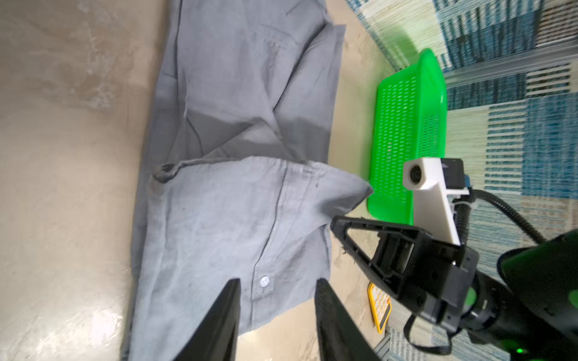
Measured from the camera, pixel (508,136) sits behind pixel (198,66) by 30.3 centimetres.
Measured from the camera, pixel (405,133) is 40.0 centimetres away.
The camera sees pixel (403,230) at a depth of 19.6 centimetres.
